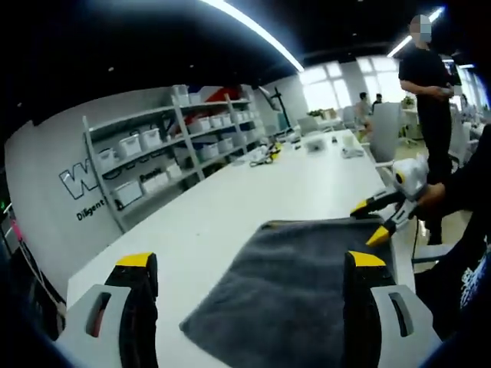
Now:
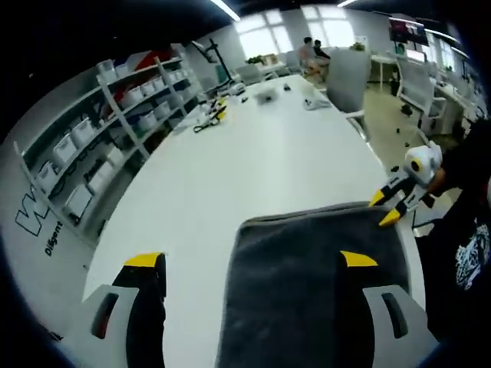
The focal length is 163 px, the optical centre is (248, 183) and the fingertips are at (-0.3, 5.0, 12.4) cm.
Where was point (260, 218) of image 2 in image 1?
[280, 220]
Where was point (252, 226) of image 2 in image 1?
[272, 224]
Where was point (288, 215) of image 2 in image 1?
[303, 220]
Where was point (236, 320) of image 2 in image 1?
[231, 282]
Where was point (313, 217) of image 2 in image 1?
[321, 222]
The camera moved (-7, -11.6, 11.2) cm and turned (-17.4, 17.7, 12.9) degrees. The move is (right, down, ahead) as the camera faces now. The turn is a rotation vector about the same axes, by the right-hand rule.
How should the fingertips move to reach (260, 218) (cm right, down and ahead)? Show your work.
In image 1: (280, 220)
Lens distortion: small
Without the rotation = (280, 220) rotated by (17.4, -17.7, -12.9) degrees = (231, 168)
Parallax in y = 168 - 218 = -50 px
Pixels from centre = 168 - 183 = -15 px
Depth = (focal length * move down - pixels from centre * move ahead) / parallax = (163 * (-11.6) - (-15) * 11.2) / (-50) = (-1890.8 - (-168)) / (-50) = -1722.8 / (-50) = 34.5 cm
Right of the camera = (x - centre x) * depth / focal length = (260 - 248) * 34.5 / 163 = 2.5 cm
Down from the camera = (y - centre y) * depth / focal length = (218 - 183) * 34.5 / 163 = 7.4 cm
From the fingertips = (right, down, depth) - fingertips = (2.5, 7.4, 34.5) - (-0.3, 5.0, 12.4) = (2.8, 2.4, 22.1) cm
Between the fingers? no
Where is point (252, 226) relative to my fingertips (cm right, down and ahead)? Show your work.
In image 1: (272, 224)
Lens distortion: small
Without the rotation = (272, 224) rotated by (17.4, -17.7, -12.9) degrees = (224, 173)
Parallax in y = 173 - 226 = -53 px
Pixels from centre = 173 - 183 = -10 px
Depth = (focal length * move down - pixels from centre * move ahead) / parallax = (163 * (-11.6) - (-10) * 11.2) / (-53) = (-1890.8 - (-112)) / (-53) = -1778.8 / (-53) = 33.6 cm
Right of the camera: about 1.0 cm
Down from the camera: about 8.9 cm
From the fingertips = (right, down, depth) - fingertips = (1.0, 8.9, 33.6) - (-0.3, 5.0, 12.4) = (1.3, 3.9, 21.2) cm
Between the fingers? no
